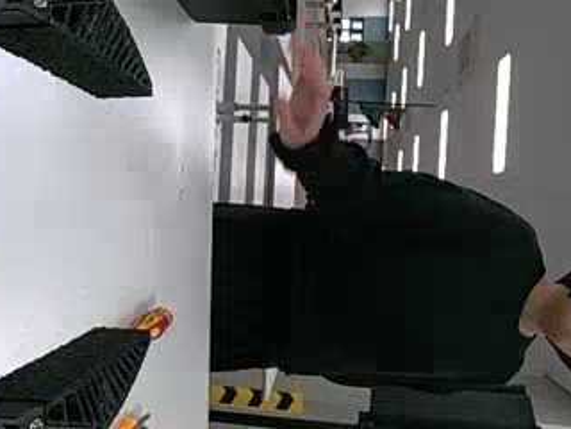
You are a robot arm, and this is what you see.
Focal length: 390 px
Tell me the distance from the viewpoint to point x=454, y=104. Give it in m. Round it.

It's 6.1 metres away.

Tell me the distance from the viewpoint to point x=234, y=211. Give it in m. Round it.

It's 0.9 metres away.

Tell me the distance from the viewpoint to point x=473, y=374. Give it in m. Round it.

It's 0.8 metres away.

Tell me the distance from the viewpoint to point x=495, y=47. Give it in m. Round it.

It's 4.5 metres away.

Tell me the distance from the viewpoint to point x=347, y=394. Give it in m. Round it.

It's 2.6 metres away.

Tell me the distance from the viewpoint to point x=38, y=83. Give it in m. Round it.

It's 0.3 metres away.

Could you estimate how far point x=570, y=49 is from the camera, in m? Round it.

About 3.0 metres from the camera.

